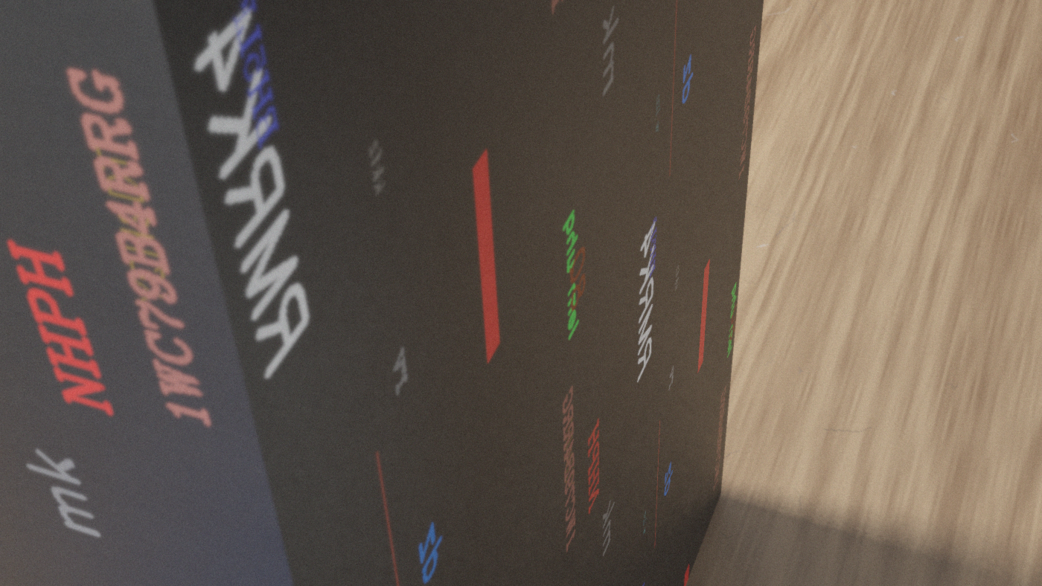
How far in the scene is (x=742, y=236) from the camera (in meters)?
0.344

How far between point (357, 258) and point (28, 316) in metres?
0.030

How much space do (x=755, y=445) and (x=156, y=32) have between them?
340 millimetres

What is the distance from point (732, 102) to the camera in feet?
0.968

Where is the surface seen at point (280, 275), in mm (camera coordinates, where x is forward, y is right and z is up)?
(127, -21, 2)

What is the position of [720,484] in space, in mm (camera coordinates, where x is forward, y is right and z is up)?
(405, 55, -53)

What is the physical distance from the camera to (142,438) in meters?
0.138

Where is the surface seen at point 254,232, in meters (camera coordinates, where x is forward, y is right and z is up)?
(0.121, -0.022, 0.005)

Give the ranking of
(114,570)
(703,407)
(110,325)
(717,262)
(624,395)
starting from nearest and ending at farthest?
(110,325)
(114,570)
(624,395)
(717,262)
(703,407)

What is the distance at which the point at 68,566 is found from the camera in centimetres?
16.1

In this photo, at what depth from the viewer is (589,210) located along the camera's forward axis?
0.214 m

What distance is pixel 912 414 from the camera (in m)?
0.430

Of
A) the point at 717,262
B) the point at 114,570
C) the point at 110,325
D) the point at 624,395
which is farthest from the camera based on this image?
the point at 717,262

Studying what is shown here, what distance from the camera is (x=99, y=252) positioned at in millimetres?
121

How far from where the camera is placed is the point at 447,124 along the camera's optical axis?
155 millimetres

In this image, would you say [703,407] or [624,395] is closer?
[624,395]

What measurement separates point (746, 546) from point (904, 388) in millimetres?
77

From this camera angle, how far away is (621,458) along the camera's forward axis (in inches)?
10.85

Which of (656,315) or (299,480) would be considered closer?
(299,480)

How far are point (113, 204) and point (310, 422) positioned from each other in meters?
0.033

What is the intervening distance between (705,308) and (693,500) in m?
0.066

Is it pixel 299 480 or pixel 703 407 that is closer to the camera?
pixel 299 480

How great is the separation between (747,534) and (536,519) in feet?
0.609
